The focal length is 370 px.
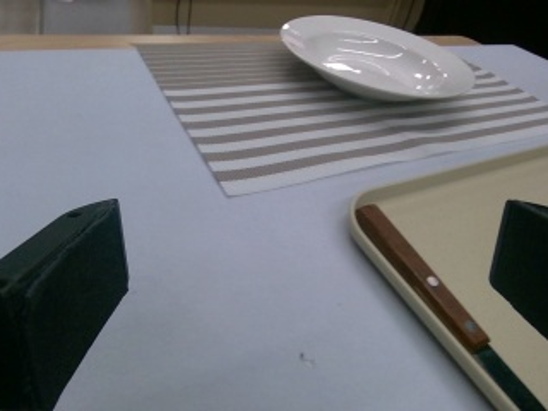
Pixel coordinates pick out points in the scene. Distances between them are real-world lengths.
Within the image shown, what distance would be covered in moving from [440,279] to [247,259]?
0.342 ft

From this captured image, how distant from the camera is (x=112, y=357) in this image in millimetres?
156

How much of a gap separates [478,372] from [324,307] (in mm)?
74

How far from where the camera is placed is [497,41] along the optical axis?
1.253 metres

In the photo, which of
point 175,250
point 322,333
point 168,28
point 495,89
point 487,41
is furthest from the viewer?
point 168,28

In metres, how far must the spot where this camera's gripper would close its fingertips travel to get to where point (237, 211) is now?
0.125

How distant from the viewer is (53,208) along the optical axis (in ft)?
0.694

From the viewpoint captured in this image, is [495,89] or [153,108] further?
[495,89]

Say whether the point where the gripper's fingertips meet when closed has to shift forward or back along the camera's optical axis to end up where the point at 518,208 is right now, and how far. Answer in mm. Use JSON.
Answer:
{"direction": "back", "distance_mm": 25}

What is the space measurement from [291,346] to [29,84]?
297mm

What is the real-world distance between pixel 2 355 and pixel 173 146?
0.748 feet

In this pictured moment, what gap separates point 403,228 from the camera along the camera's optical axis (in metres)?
0.243

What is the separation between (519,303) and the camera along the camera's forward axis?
88 millimetres

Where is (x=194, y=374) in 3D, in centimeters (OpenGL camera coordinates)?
(-3.4, -7.2, -15.7)

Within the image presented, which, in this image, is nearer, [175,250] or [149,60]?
[175,250]

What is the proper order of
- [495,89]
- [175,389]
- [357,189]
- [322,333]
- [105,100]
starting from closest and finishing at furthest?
[175,389]
[322,333]
[357,189]
[105,100]
[495,89]

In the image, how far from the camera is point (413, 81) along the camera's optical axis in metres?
0.425

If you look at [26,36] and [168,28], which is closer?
[26,36]

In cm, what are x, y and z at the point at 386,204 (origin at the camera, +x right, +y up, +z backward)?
(7.7, 0.1, -25.5)

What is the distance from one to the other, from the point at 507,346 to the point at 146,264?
0.192 m

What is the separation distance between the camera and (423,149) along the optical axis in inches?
13.02

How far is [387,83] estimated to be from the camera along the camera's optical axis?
16.35 inches

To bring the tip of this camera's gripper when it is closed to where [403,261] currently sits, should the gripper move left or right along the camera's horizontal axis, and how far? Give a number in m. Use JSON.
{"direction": "right", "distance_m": 0.062}

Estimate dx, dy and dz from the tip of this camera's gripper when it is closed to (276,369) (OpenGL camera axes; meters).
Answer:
(-0.007, -0.070, -0.052)

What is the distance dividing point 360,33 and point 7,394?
1.643 ft

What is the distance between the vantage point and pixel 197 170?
0.257 meters

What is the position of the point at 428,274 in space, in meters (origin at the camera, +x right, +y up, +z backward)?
(0.083, -0.037, -0.199)
